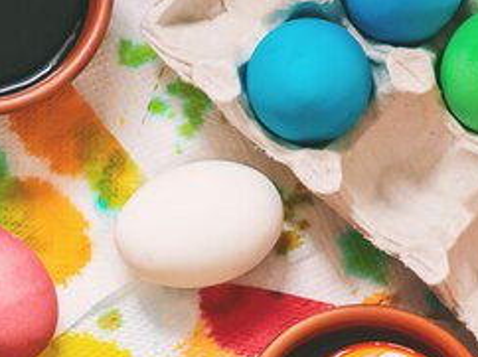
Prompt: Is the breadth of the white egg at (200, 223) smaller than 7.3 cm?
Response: Yes.

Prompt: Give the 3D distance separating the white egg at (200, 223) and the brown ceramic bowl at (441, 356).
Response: 9.6 cm.

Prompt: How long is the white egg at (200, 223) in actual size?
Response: 5.9 cm.

